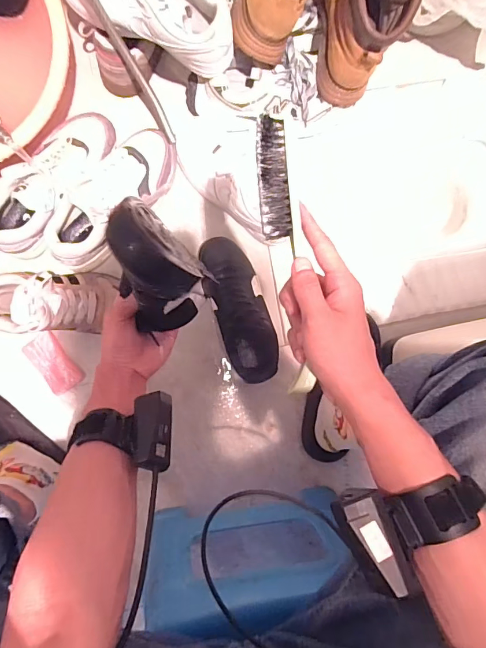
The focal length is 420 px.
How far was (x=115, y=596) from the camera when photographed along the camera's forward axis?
1.016ft

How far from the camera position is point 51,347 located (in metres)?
0.700

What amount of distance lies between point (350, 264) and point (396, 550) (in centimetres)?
88.1

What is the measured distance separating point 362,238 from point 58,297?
2.482 ft

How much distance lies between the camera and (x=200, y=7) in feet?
1.964

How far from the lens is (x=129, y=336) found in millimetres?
452

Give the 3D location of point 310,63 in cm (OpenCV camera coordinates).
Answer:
(11.6, -45.3, 73.2)

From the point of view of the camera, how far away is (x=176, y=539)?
2.082 feet

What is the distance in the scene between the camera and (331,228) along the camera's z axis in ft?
3.546

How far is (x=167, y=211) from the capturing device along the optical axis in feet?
2.455

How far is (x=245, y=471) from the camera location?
74.3cm

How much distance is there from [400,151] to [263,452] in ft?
2.450

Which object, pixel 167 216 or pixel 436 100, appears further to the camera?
pixel 436 100

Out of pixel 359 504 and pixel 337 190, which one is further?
pixel 337 190

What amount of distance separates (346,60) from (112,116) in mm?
411

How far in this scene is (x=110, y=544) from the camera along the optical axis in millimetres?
325

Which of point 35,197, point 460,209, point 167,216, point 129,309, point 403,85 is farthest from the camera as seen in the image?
point 460,209

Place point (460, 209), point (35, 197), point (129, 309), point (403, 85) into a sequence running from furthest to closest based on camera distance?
point (460, 209), point (403, 85), point (35, 197), point (129, 309)

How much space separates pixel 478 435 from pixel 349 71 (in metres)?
0.595

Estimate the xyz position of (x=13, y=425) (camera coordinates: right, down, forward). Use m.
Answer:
(-0.366, 0.162, 0.659)

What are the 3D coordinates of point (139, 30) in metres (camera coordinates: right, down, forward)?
(-0.146, -0.411, 0.589)

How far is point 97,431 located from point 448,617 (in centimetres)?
30.8

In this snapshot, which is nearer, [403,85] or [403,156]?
[403,85]
